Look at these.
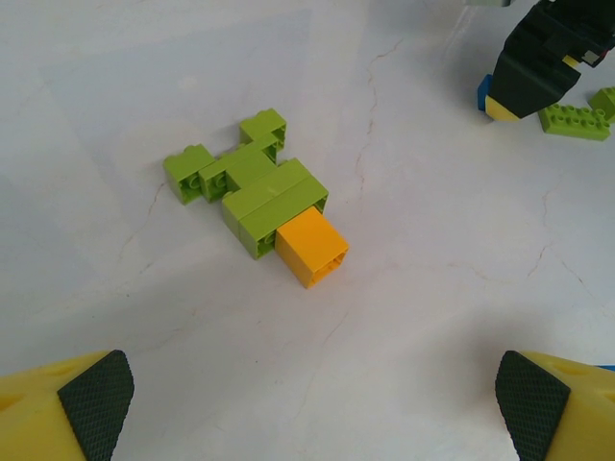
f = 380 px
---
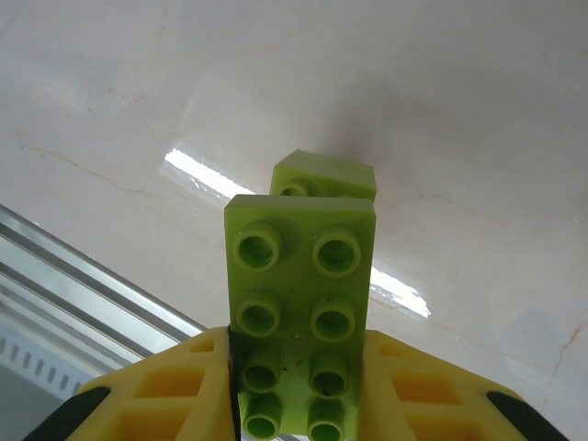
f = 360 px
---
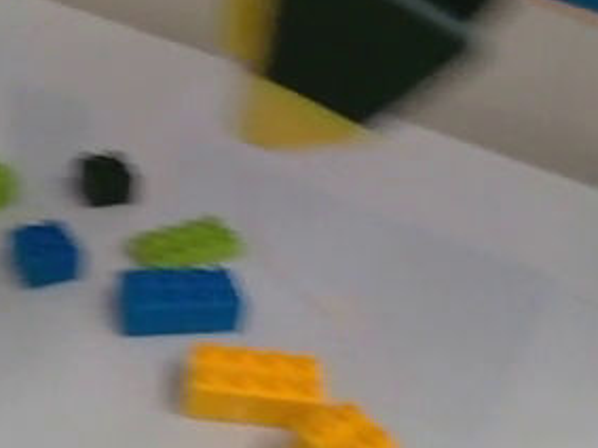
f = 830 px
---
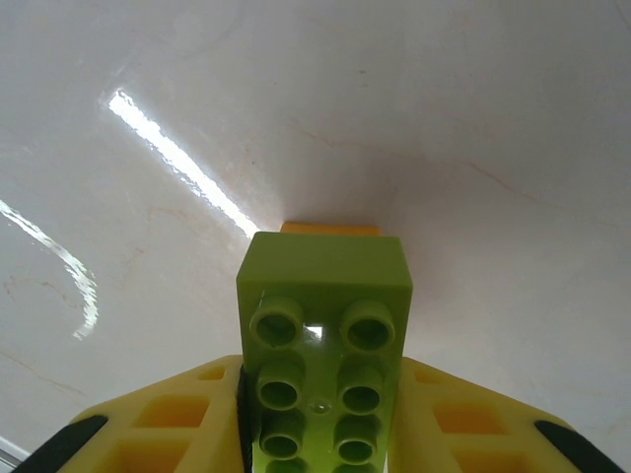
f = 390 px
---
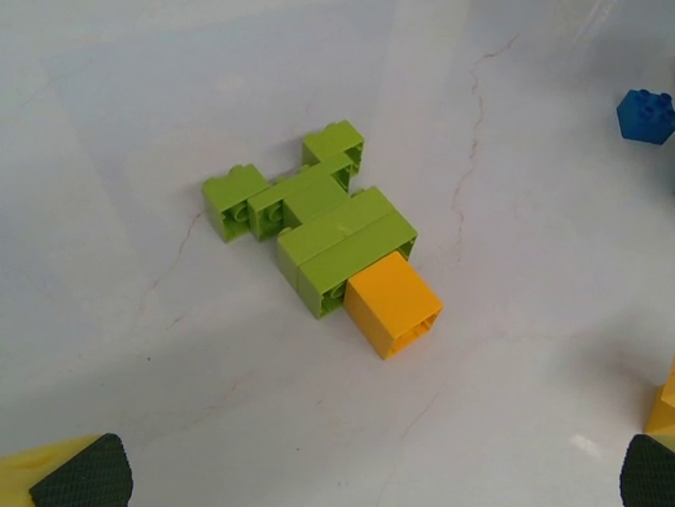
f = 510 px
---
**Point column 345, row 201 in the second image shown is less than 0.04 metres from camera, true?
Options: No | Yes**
No

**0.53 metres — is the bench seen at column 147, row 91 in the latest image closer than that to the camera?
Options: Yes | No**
Yes

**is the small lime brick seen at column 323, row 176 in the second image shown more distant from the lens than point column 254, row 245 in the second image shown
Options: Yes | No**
Yes

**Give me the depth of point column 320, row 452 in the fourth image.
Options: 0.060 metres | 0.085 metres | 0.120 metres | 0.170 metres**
0.085 metres

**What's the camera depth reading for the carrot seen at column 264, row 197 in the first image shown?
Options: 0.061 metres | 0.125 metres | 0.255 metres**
0.255 metres

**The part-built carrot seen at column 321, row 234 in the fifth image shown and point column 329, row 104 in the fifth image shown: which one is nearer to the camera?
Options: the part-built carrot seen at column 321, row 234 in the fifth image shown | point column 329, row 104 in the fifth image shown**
the part-built carrot seen at column 321, row 234 in the fifth image shown

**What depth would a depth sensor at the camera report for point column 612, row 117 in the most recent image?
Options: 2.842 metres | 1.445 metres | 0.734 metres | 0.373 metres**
0.373 metres

